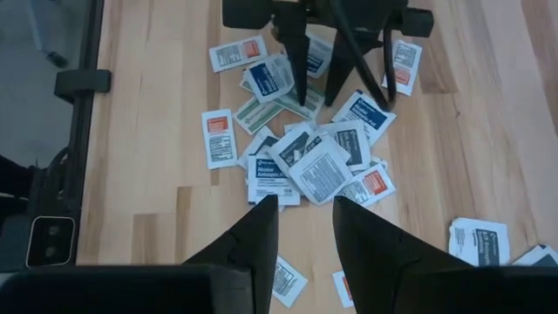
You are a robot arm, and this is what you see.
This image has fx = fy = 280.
the orange label near x=375, y=183 forward distance from tips along the gripper's pointing direction	0.161 m.
the orange label near x=375, y=183 offset left or right of the jaws	Right: 0.085 m.
